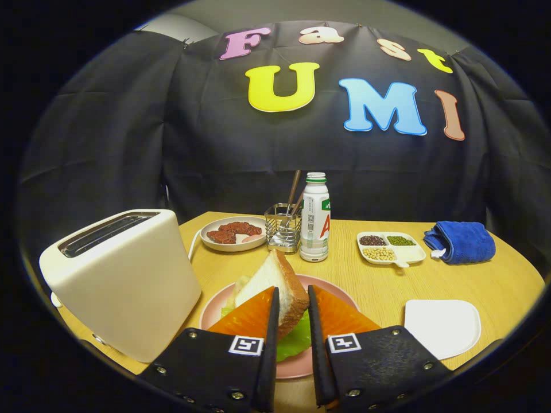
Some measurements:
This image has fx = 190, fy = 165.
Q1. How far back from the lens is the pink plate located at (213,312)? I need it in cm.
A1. 20.7 cm.

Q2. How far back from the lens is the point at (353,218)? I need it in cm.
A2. 70.0 cm.

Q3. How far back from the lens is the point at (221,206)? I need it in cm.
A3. 82.2 cm.

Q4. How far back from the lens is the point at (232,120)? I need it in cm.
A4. 71.0 cm.

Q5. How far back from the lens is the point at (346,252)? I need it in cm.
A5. 41.3 cm.

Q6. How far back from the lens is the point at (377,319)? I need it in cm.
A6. 19.3 cm.

